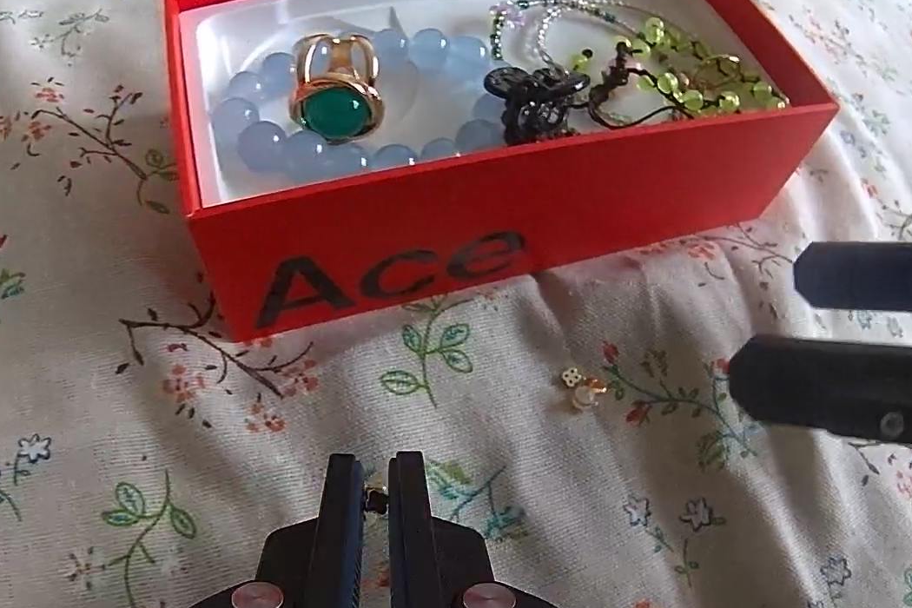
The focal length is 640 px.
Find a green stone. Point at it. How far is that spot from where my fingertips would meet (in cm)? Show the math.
Where the fingertips would meet: pixel (382, 464), depth ≈ 13.1 cm
Green stone: pixel (336, 110), depth ≈ 14.8 cm
Forward = object depth − fingertip depth = 14.8 − 13.1 = 1.7 cm
Right of the fingertips ≈ -1.1 cm
Down from the fingertips ≈ -7.9 cm
Total distance = √(forward² + right² + down²) = √(1.7² + (-1.1)² + (-7.9)²) = 8.2 cm
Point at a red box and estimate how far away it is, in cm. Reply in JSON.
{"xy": [317, 251], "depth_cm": 14.0}
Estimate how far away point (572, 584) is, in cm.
13.7
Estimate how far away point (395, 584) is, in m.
0.084
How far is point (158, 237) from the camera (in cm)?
17.5
